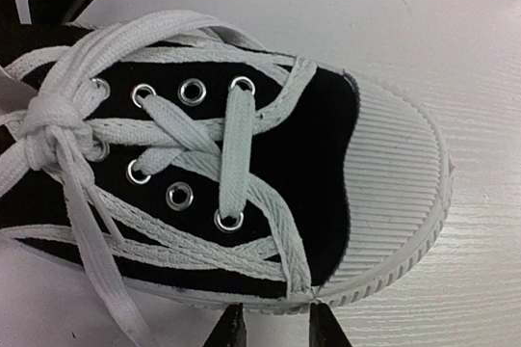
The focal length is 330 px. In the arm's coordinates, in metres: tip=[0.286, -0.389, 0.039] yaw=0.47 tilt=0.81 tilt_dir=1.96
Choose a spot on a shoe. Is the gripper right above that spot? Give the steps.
Shoe: at (213, 170)
Spot straight below the gripper: (277, 317)
Error right in the image ≈ -0.019 m
Error up in the image ≈ 0.044 m
Image right, in the arm's axes = (cos(yaw), sin(yaw)) = (cos(0.47), sin(0.47)) = (0.892, 0.453)
Image up, in the arm's axes = (-sin(yaw), cos(yaw)) = (-0.453, 0.892)
Move = error right * image right + error up * image up = -0.019 * (0.892, 0.453) + 0.044 * (-0.453, 0.892) = (-0.037, 0.031) m
Goal = tip + move = (0.286, -0.389) + (-0.037, 0.031) = (0.249, -0.358) m
Distance to move = sqrt((-0.037)^2 + 0.031^2) = 0.048 m
Lined up (within 0.02 m)? 0.048 >= 0.02, so no
